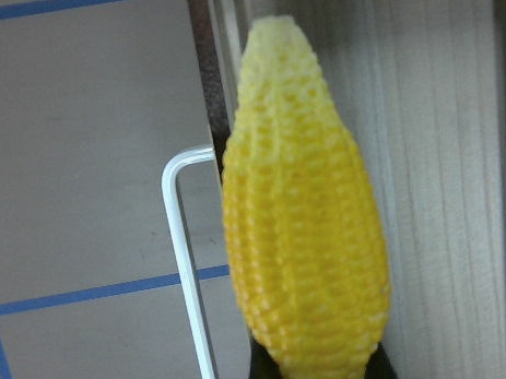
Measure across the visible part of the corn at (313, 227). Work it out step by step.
Real size: about 4.1 cm
Edge pixels: (227, 240), (378, 218)
Size in pixels = sqrt((378 - 227)^2 + (240 - 218)^2) = 153 px
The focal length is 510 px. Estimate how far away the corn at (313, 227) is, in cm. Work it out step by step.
Distance = focal length * real size / size in pixels = 510 * 4.1 / 153 = 13.7 cm
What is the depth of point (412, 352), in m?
0.341
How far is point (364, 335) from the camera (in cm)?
13.2
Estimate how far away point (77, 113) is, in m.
0.410
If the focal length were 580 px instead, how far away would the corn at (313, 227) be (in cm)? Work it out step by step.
Distance = focal length * real size / size in pixels = 580 * 4.1 / 153 = 15.5 cm
